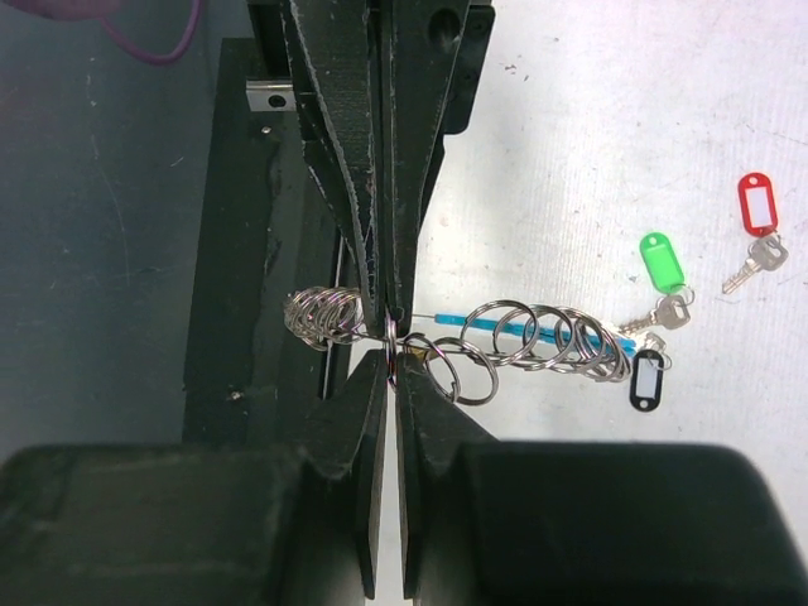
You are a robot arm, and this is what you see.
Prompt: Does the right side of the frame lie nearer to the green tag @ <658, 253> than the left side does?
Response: yes

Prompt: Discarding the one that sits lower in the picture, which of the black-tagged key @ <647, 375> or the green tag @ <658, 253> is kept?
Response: the green tag

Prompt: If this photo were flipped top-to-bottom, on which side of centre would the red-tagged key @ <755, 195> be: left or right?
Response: right

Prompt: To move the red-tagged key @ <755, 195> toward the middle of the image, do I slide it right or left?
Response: left

